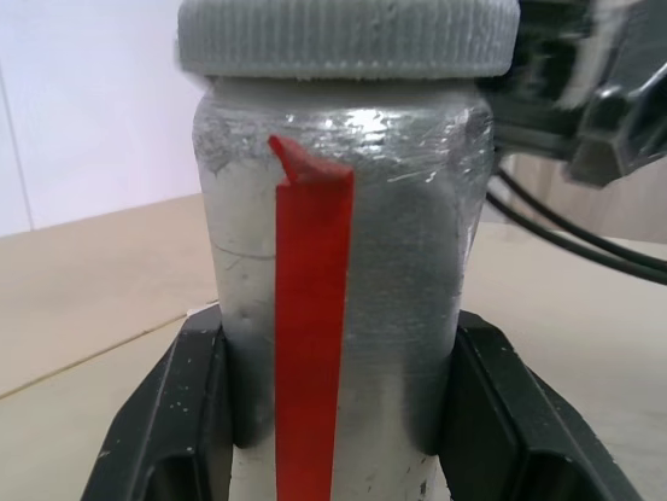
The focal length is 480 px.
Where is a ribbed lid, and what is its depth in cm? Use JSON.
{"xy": [347, 35], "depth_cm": 5.6}
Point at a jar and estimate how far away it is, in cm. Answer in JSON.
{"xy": [343, 302], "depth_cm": 6.4}
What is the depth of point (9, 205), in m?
0.585
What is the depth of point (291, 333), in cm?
6.6
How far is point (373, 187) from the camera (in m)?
0.060
